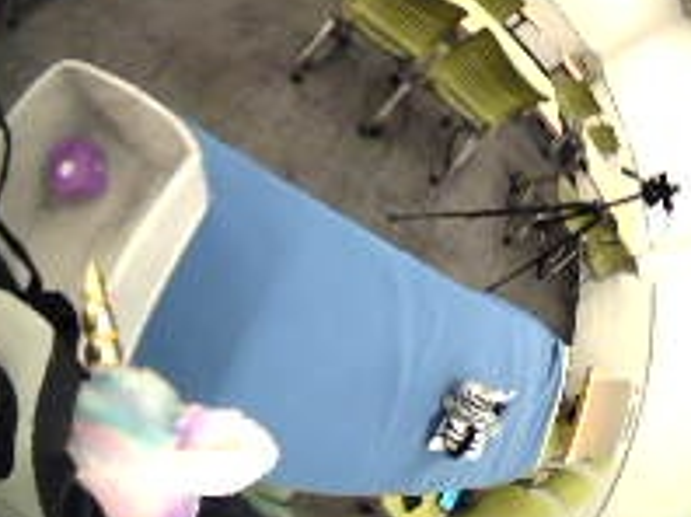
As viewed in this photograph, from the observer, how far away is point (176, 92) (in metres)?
0.974

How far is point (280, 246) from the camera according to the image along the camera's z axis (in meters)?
0.392

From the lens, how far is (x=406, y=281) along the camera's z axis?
0.486 metres

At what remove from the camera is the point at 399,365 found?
0.459 m

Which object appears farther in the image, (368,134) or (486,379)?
(368,134)

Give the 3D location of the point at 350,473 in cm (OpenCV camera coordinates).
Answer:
(0.8, 39.0, 39.7)

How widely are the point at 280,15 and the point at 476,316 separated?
6.512 ft

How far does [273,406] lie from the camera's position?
360 millimetres

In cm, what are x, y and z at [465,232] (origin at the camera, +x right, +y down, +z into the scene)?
(77.9, -16.3, 160.4)

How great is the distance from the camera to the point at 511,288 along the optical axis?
1789 millimetres

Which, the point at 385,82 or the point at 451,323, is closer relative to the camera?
the point at 451,323

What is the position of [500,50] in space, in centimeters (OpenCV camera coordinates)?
(58.5, -77.2, 70.3)

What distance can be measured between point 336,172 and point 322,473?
120.6 cm

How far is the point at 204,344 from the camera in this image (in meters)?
0.335

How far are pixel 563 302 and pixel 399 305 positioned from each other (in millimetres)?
2624

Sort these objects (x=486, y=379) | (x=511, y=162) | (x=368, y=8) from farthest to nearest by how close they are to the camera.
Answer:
1. (x=511, y=162)
2. (x=368, y=8)
3. (x=486, y=379)

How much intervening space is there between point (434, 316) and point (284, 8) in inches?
80.30

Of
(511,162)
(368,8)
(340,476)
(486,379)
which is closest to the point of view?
(340,476)

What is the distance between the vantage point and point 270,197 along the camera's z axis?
39.5 centimetres

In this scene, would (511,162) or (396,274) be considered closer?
(396,274)

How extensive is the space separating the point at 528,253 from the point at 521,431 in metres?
1.673

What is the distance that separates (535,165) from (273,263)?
2835 mm

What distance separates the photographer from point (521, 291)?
6.010ft
